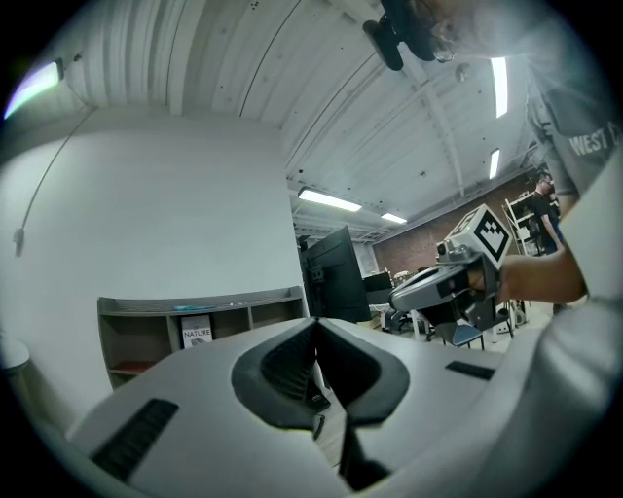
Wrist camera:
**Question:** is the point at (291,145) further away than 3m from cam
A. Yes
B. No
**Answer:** B. No

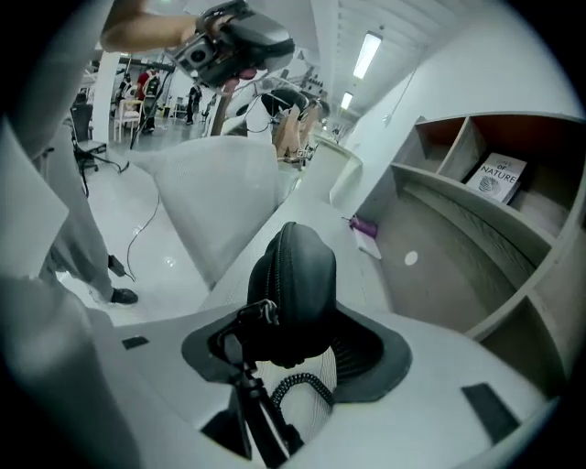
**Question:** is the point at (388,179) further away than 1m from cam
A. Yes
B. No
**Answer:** B. No

